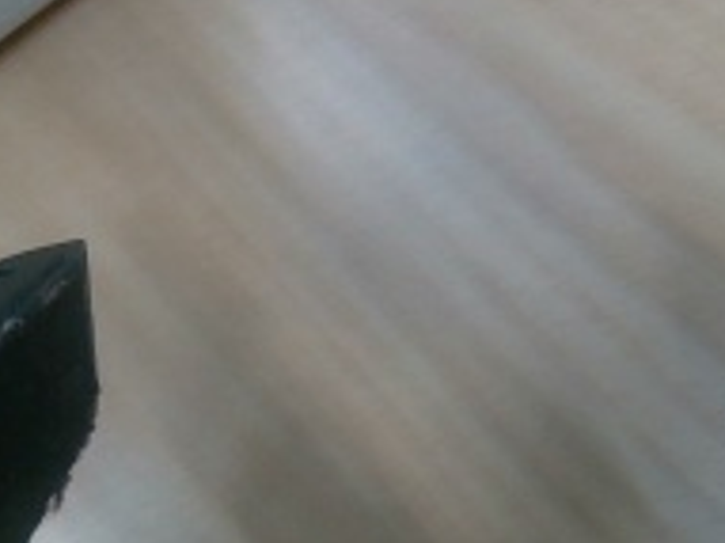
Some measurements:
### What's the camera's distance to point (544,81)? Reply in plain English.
Point (544,81) sits 5.8 inches from the camera.

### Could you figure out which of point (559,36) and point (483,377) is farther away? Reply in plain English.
Out of point (559,36) and point (483,377), the one further from the camera is point (559,36).

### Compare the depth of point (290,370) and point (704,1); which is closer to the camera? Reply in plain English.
Between point (290,370) and point (704,1), the one that comes first in depth is point (290,370).

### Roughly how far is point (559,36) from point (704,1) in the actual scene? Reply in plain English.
Going straight from point (559,36) to point (704,1) covers 1.1 inches.

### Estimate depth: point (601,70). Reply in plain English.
Point (601,70) lies at roughly 5.8 inches from the camera.

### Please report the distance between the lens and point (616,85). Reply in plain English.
The range from the camera to point (616,85) is 5.8 inches.

